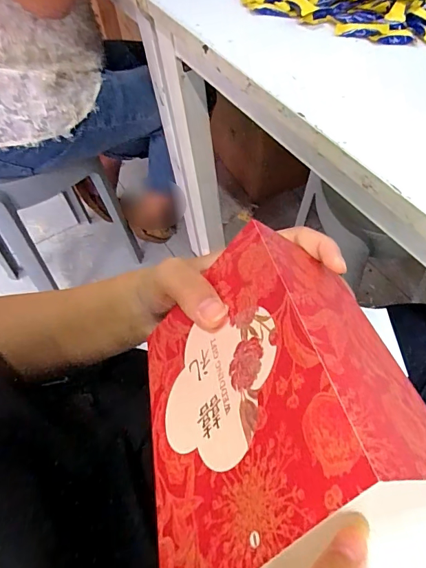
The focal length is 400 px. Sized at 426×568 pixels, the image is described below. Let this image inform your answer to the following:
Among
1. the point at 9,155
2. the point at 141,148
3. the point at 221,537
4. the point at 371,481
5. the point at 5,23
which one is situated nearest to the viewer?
the point at 371,481

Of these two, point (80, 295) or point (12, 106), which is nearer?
point (80, 295)

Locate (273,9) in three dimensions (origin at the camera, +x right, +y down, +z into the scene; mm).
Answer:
(86, -388, 512)

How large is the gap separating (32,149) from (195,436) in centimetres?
65.3

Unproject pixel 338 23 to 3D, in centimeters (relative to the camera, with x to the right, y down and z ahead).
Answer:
(17.0, -35.3, 48.3)

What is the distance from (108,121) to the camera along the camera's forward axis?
0.723 metres

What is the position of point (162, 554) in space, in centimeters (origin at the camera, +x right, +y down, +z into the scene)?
(-1.7, 10.1, 17.6)

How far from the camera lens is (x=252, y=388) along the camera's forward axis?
0.547ft

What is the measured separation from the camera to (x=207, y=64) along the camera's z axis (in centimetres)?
50.7

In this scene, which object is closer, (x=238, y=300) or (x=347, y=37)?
(x=238, y=300)

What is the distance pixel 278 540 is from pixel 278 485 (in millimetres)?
14

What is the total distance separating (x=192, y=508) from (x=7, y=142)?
0.671 m

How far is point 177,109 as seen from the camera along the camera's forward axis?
735 mm

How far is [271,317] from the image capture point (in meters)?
0.172

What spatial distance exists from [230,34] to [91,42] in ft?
1.125

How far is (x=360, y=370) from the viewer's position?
0.152m

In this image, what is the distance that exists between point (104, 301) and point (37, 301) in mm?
73

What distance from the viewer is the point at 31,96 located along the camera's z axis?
63.0cm

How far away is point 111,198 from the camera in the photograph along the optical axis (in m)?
0.958

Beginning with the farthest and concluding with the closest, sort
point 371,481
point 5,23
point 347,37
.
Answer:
point 5,23 → point 347,37 → point 371,481

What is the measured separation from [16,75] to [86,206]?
0.593 meters

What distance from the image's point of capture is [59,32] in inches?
24.85

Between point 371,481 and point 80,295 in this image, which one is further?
point 80,295
